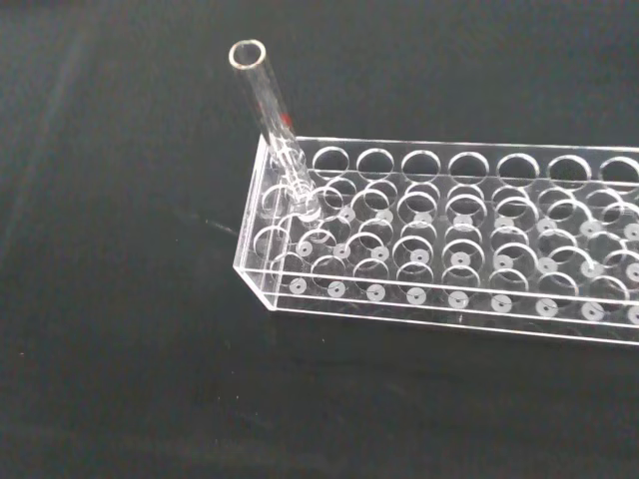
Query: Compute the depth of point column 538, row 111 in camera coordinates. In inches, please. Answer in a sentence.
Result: The estimated depth of point column 538, row 111 from the camera is 15.9 in.
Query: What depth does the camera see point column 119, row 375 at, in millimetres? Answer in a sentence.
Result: From the lens, point column 119, row 375 is about 375 mm away.
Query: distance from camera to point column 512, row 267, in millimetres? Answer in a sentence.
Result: Point column 512, row 267 sits 353 mm from the camera.
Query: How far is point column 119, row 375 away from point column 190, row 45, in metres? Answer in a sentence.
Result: Point column 119, row 375 and point column 190, row 45 are 0.257 m apart.
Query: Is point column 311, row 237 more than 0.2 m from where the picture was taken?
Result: yes
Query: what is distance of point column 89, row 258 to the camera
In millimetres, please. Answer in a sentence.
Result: From where the picture was taken, point column 89, row 258 is about 413 mm away.
